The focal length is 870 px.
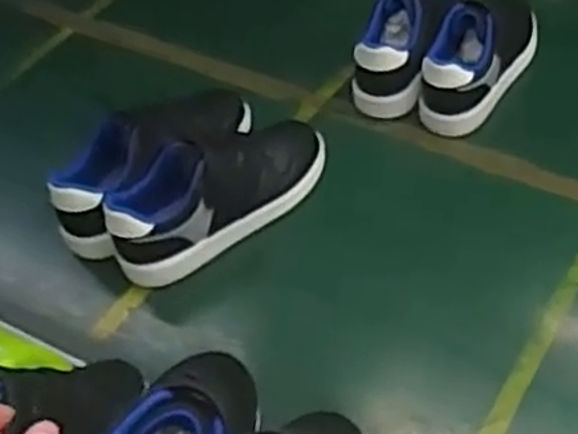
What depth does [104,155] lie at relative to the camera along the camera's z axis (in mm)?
862

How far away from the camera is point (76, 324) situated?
841 mm

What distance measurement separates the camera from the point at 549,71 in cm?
107.2

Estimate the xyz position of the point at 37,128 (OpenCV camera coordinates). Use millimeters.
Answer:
(-263, -96, 1022)

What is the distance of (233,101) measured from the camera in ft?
3.13

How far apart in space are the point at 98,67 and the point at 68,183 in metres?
0.23

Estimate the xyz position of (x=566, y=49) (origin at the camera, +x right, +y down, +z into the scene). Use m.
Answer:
(0.353, -0.215, 1.070)

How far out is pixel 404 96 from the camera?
92.1 cm

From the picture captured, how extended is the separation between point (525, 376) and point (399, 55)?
35.7 cm

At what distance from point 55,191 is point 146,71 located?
0.24m

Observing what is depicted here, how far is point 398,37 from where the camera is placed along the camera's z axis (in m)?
0.96

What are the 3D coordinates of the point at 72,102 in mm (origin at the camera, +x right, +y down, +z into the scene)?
(-231, -126, 1035)

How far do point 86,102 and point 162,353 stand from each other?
371 millimetres

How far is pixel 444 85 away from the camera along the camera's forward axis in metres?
0.87

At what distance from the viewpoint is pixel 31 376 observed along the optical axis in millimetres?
591

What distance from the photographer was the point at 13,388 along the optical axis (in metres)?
0.56
